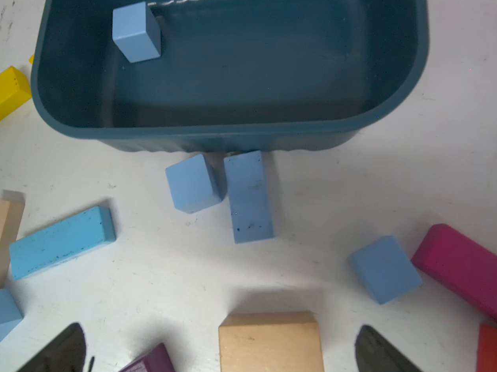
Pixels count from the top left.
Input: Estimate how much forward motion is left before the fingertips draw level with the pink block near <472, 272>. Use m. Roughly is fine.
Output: 0.06 metres.
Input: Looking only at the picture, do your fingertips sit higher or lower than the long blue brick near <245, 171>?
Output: Lower.
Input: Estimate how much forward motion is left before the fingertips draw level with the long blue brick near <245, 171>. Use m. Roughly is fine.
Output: 0.12 metres.
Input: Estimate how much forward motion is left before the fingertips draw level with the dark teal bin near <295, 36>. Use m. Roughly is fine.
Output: 0.19 metres.
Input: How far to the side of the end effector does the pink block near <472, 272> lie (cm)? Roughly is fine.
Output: 15 centimetres right.
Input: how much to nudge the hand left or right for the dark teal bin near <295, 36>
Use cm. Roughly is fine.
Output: 6 centimetres right.
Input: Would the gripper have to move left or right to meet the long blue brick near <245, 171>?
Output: Right.
